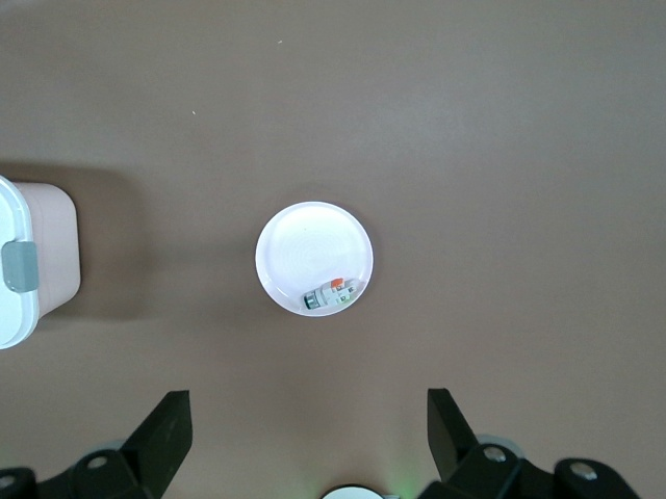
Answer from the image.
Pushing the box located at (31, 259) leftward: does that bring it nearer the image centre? No.
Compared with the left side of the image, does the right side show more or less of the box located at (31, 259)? Less.
